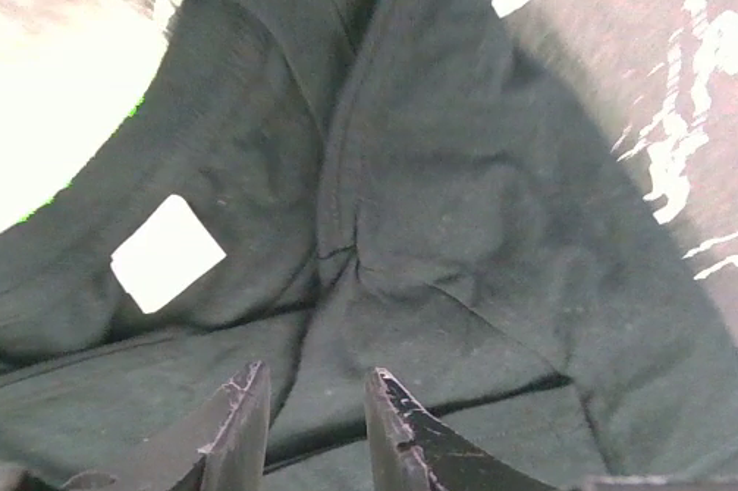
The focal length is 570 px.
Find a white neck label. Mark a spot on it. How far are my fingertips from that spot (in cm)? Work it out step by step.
Where the fingertips would meet: at (316, 381), depth: about 14.9 cm
White neck label: at (165, 251), depth: about 19.8 cm
Forward = object depth - fingertip depth = 19.8 - 14.9 = 4.9 cm
Right of the fingertips: about -5.3 cm
Down from the fingertips: about -3.9 cm
Straight-line distance = sqrt(forward^2 + right^2 + down^2) = sqrt(4.9^2 + (-5.3)^2 + (-3.9)^2) = 8.2 cm
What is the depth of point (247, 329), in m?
0.214
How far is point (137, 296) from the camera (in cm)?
20.3
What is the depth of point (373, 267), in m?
0.209
